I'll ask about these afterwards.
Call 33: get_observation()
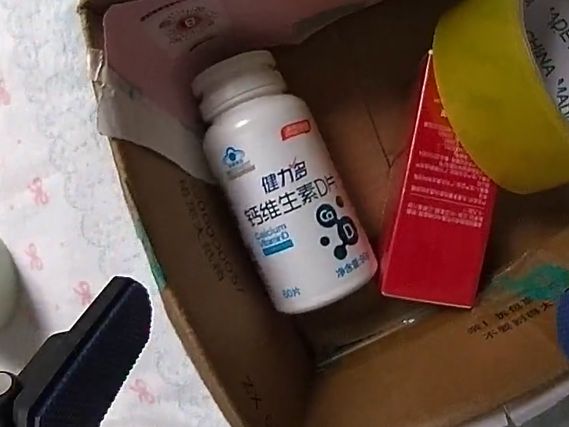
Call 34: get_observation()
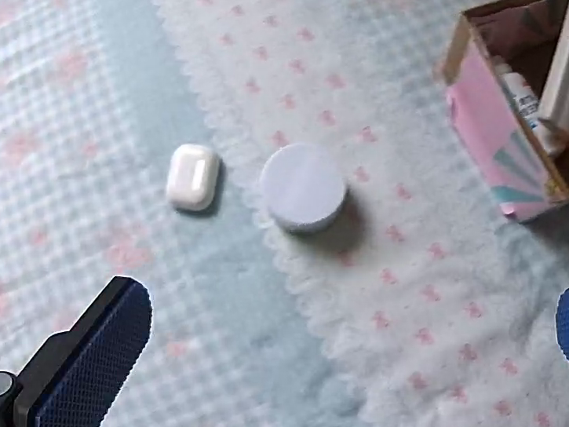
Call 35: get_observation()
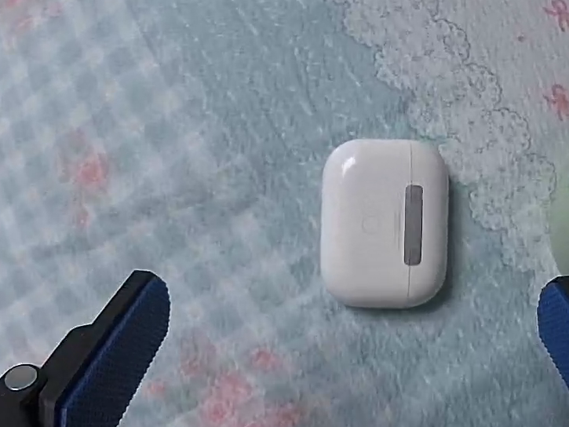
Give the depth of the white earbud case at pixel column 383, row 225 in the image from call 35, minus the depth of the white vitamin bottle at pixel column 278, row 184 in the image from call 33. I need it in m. -0.025
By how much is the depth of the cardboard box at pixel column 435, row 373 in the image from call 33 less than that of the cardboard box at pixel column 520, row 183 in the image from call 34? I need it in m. 0.223
